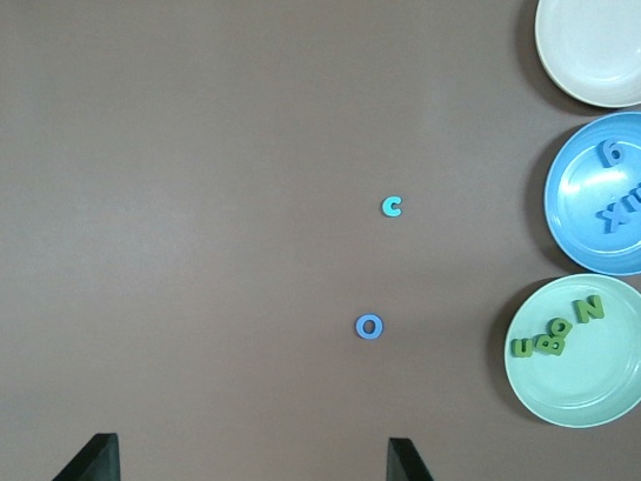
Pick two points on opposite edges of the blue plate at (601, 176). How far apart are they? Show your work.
True size: about 18.8 cm
Opposite edges: (599, 119), (599, 272)
Size in the image = 272 - 119 = 153 px
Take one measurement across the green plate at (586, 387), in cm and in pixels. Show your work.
True size: about 19.9 cm
Opposite edges: (579, 274), (579, 427)
Size in the image = 427 - 274 = 153 px
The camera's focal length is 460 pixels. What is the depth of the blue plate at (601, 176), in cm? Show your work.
Distance = focal length * true size / size in the image = 460 * 18.8 / 153 = 56.5 cm
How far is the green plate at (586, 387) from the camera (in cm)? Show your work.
Distance = focal length * true size / size in the image = 460 * 19.9 / 153 = 59.8 cm
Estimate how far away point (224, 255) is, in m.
0.591
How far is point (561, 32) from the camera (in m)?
0.560
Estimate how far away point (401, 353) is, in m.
0.600
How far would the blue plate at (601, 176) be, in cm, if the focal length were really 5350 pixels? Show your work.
Distance = focal length * true size / size in the image = 5350 * 18.8 / 153 = 657.4 cm
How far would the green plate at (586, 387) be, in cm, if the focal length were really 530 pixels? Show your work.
Distance = focal length * true size / size in the image = 530 * 19.9 / 153 = 68.9 cm
